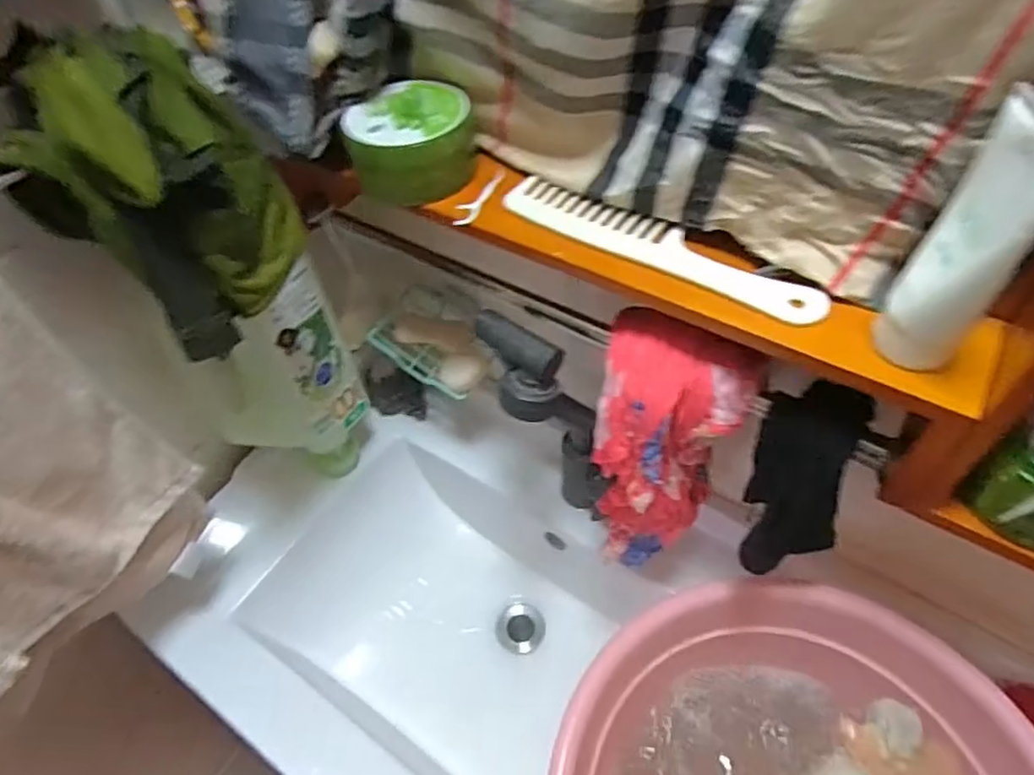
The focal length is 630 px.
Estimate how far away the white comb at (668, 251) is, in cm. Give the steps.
Edge pixels: (512, 189), (827, 312)
Real size: about 23.4 cm
Size in pixels = sqrt((827 - 512)^2 + (312 - 189)^2) = 338 px
Distance = focal length * real size / size in pixels = 630 * 23.4 / 338 = 43.6 cm
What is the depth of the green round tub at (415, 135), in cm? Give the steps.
Edge pixels: (342, 138), (474, 138)
Real size: about 10.5 cm
Size in pixels = 474 - 342 = 132 px
Distance = focal length * real size / size in pixels = 630 * 10.5 / 132 = 50.1 cm
